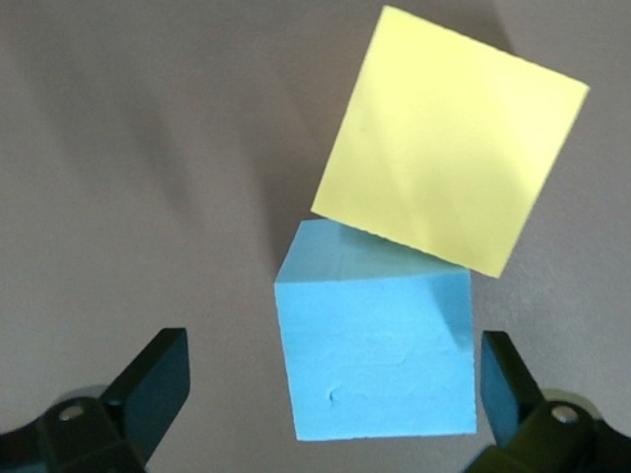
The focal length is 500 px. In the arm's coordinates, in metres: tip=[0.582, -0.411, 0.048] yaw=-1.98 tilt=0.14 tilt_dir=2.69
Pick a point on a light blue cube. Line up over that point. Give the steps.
Light blue cube: at (377, 351)
Spot straight below the gripper: (334, 358)
Error right in the image ≈ 0.014 m
Error up in the image ≈ 0.010 m
Image right, in the arm's axes = (cos(yaw), sin(yaw)) = (cos(-1.98), sin(-1.98)) = (-0.398, -0.917)
Image up, in the arm's axes = (-sin(yaw), cos(yaw)) = (0.917, -0.398)
Move = error right × image right + error up × image up = 0.014 × (-0.398, -0.917) + 0.010 × (0.917, -0.398) = (0.004, -0.017) m
New position = tip + move = (0.582, -0.411) + (0.004, -0.017) = (0.586, -0.428) m
Length of the move = √(0.004² + (-0.017)²) = 0.017 m
Lined up before the move (within 0.02 m)? 0.017 < 0.02, so yes
